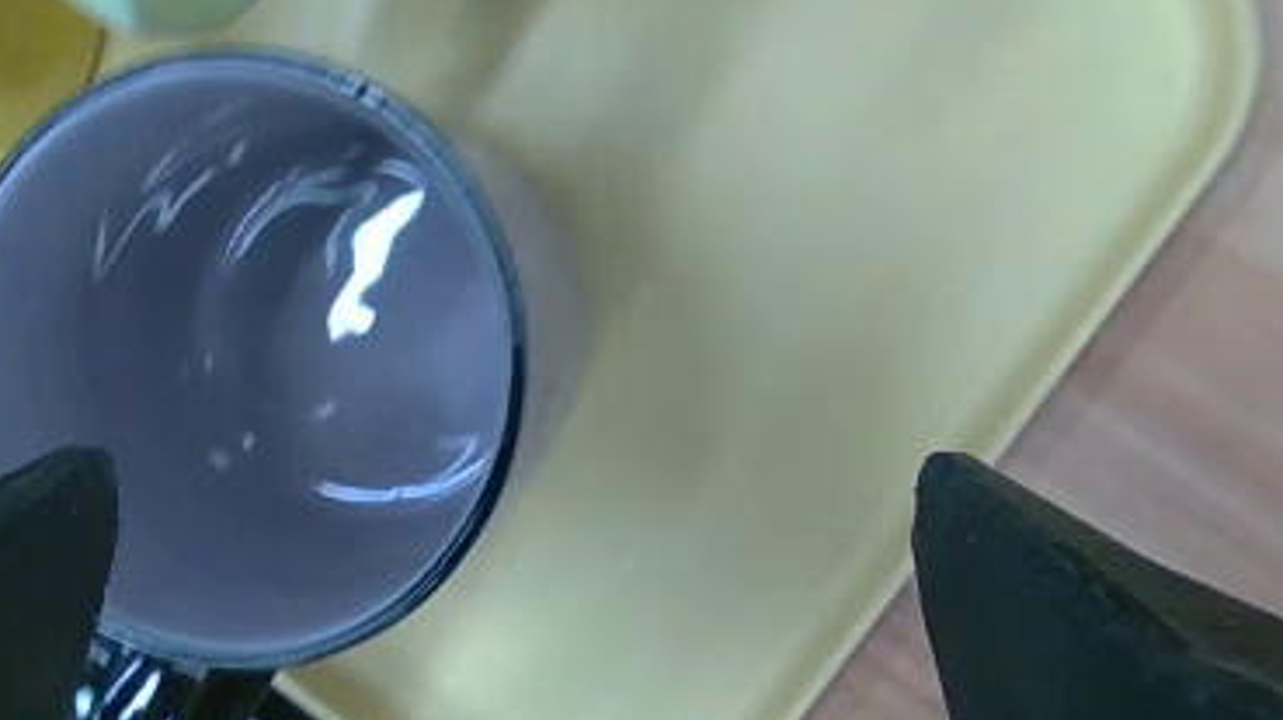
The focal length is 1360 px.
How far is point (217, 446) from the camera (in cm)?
25.3
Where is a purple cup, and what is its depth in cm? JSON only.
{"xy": [234, 276], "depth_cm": 25.7}
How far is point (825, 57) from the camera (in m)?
0.260
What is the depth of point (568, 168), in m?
0.269
